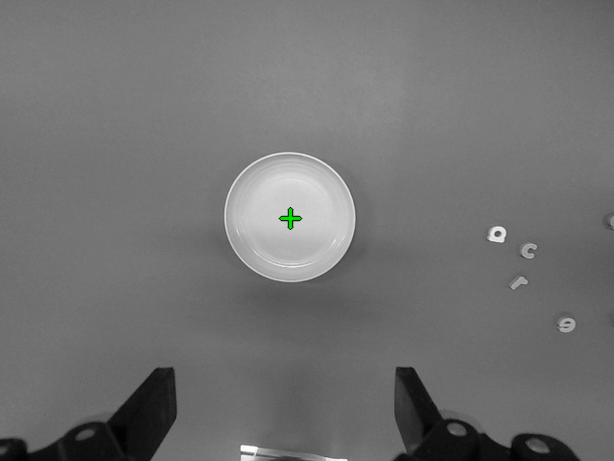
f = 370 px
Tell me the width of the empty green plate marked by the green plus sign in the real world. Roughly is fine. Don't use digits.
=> Twenty centimetres.
